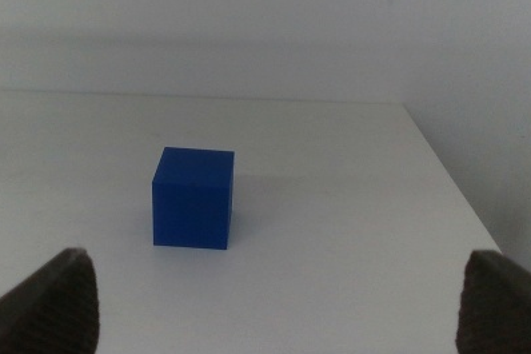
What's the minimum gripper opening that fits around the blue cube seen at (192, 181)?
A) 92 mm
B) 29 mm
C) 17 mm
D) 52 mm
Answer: D
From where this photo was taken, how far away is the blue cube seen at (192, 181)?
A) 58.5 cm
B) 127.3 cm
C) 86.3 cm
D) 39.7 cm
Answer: D
